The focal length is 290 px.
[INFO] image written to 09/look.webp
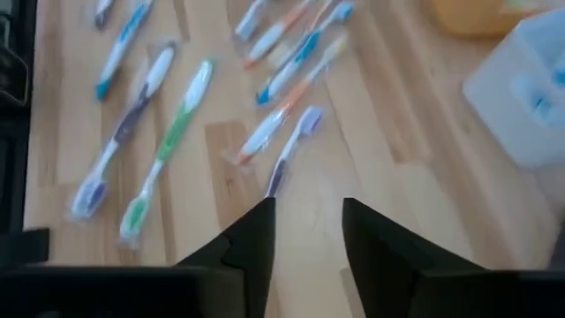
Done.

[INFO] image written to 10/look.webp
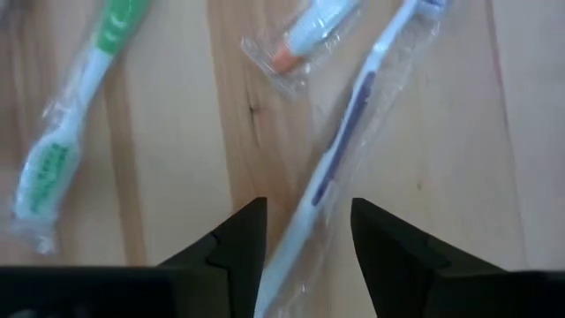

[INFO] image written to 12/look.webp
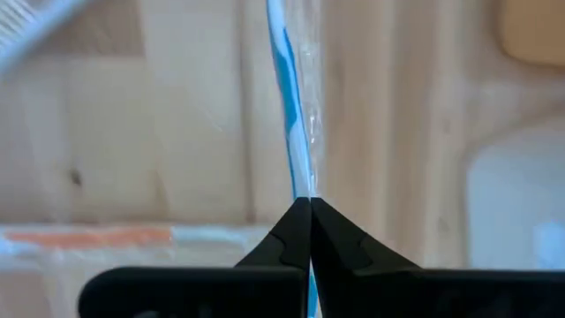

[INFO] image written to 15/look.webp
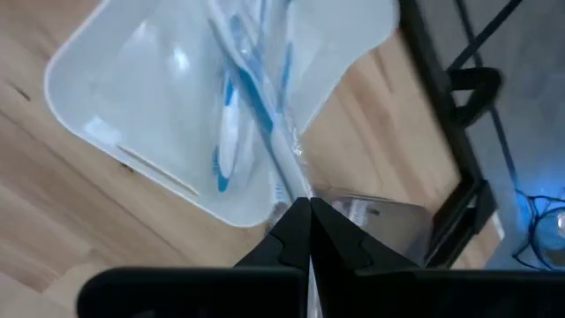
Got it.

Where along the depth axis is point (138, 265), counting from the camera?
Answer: 231 mm
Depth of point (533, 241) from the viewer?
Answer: 2411 mm
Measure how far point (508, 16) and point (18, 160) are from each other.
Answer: 2568 mm
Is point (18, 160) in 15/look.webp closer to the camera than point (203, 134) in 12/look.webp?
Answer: nope
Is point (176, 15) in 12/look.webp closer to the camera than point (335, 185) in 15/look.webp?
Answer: yep
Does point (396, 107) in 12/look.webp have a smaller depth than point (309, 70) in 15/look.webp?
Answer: yep
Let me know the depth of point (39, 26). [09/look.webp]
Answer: 274 mm
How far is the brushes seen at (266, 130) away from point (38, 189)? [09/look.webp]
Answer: 187 mm
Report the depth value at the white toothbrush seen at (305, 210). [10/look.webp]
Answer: 113 mm
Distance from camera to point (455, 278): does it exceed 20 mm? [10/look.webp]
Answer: yep
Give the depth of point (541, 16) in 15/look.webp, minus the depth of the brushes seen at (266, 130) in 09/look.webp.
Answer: 1804 mm
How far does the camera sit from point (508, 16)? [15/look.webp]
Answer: 1885 mm
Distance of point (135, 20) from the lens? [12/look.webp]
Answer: 116 mm
